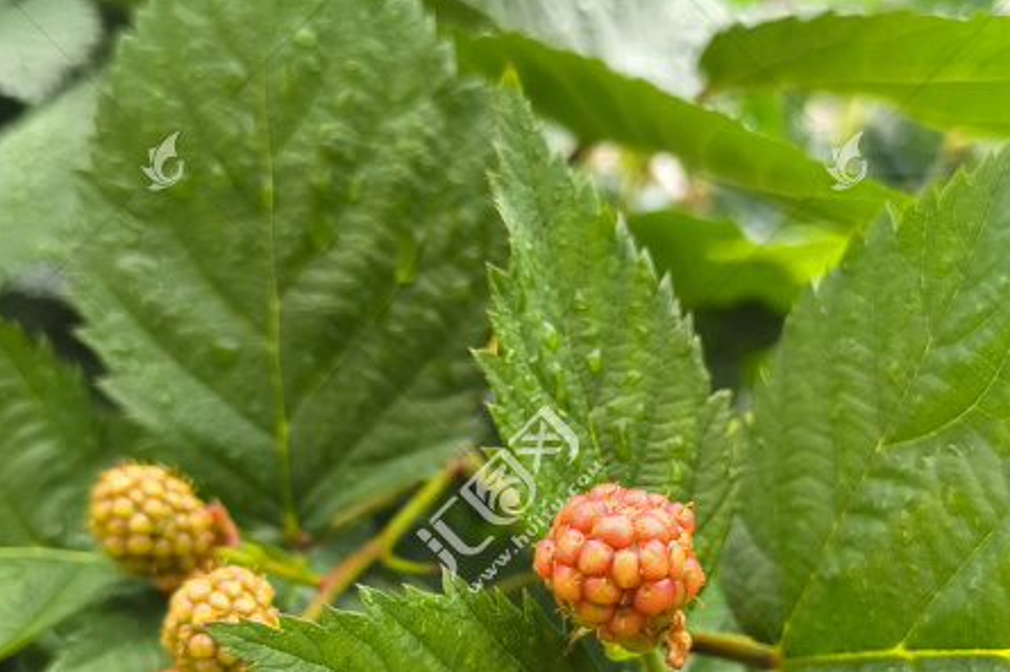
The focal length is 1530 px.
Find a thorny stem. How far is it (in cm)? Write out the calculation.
Location: (382, 541)
Endpoints: (303, 616), (466, 459)
Size in the image = sqrt((466 - 303)^2 + (616 - 459)^2) = 226 px
Actual size ≈ 2.1 cm
Distance = focal length * actual size / size in the image = 1530 * 2.1 / 226 = 14.2 cm
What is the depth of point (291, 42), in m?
0.140
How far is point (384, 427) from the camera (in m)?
0.147
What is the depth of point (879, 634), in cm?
12.4
